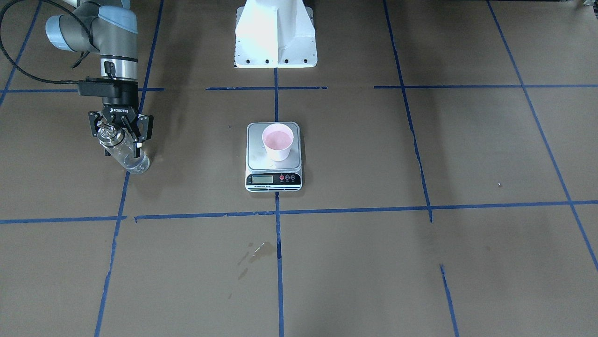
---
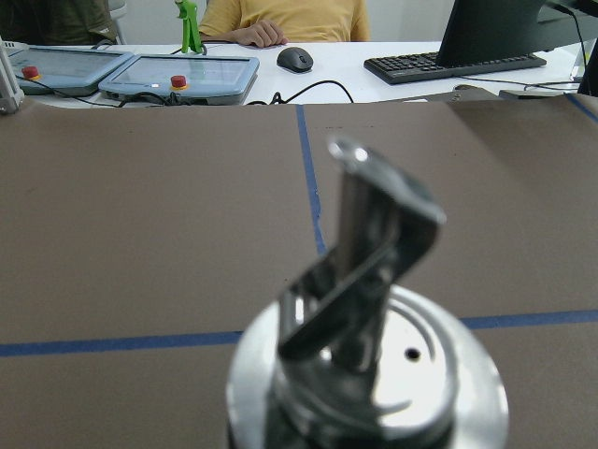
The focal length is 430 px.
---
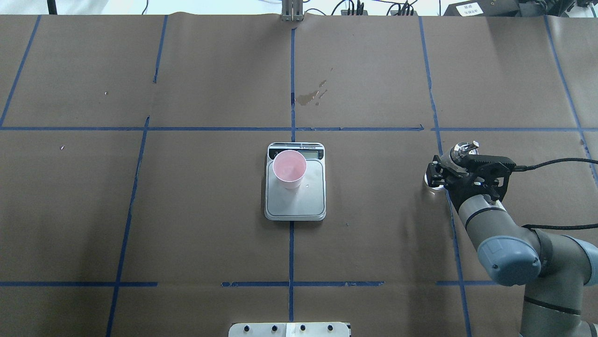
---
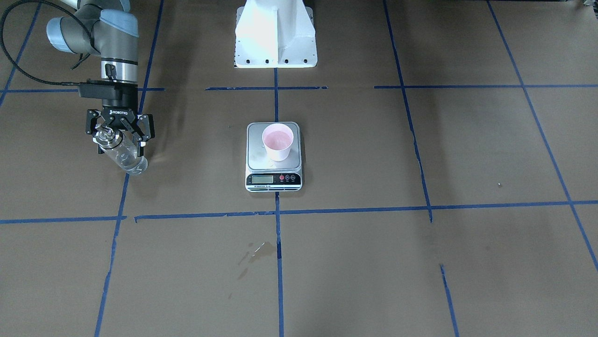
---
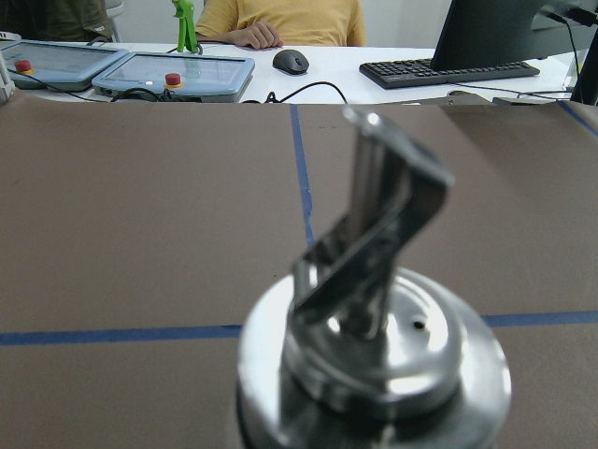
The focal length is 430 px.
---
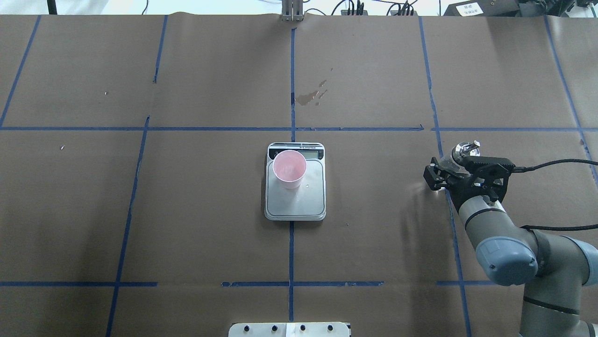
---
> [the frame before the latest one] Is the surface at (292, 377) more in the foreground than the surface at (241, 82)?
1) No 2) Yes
2)
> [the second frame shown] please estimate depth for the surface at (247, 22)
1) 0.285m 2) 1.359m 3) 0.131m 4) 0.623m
2)
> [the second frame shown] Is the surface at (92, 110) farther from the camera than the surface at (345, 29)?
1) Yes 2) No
2)
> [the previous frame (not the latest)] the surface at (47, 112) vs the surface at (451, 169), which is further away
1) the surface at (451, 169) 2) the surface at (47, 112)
2)
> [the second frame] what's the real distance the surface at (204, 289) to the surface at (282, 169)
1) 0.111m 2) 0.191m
2)
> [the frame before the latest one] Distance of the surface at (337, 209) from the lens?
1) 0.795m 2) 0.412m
2)
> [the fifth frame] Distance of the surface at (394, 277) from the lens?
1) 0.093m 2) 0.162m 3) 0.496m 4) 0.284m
2)
